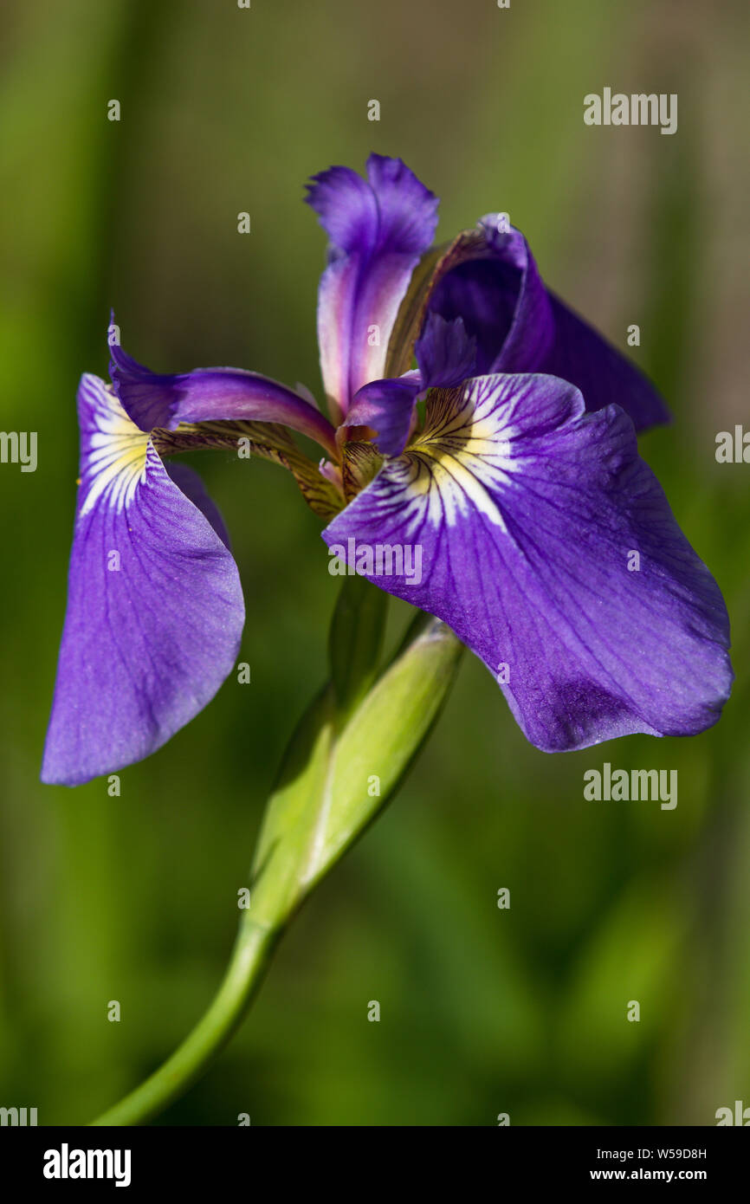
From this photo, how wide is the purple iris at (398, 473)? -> 2.7 in
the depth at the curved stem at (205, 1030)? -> 7.5 in
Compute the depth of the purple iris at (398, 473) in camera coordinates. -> 7.3 in
